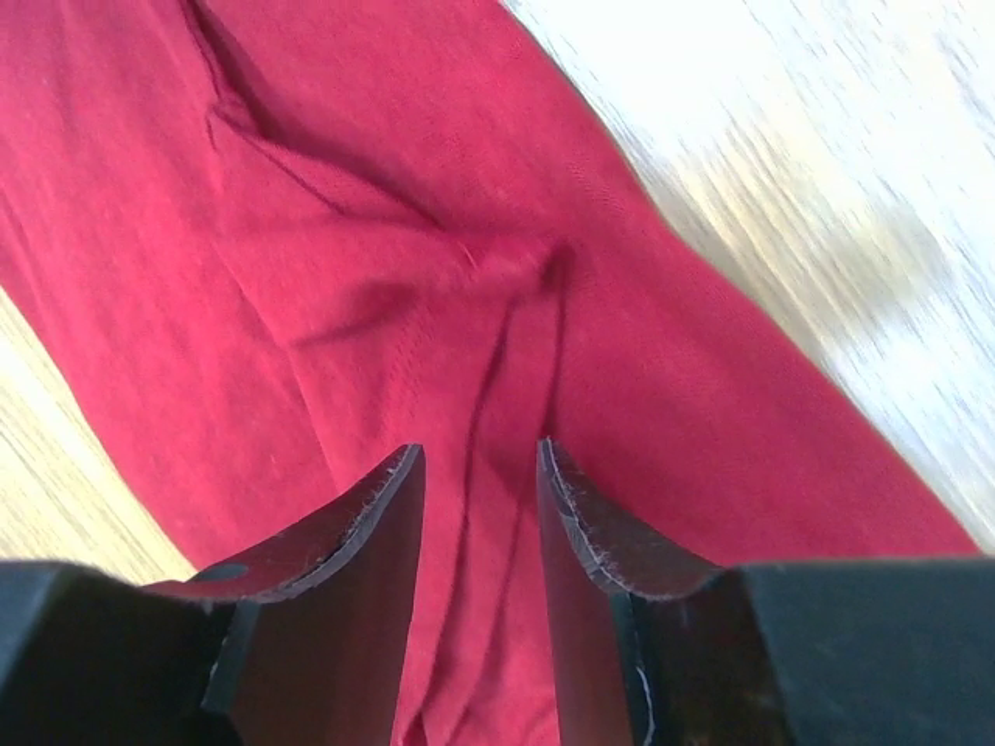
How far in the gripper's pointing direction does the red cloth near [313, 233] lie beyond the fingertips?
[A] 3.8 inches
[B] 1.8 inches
B
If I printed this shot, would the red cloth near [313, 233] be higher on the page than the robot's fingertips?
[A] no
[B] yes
B
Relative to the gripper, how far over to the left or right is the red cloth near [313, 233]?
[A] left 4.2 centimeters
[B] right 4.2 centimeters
A
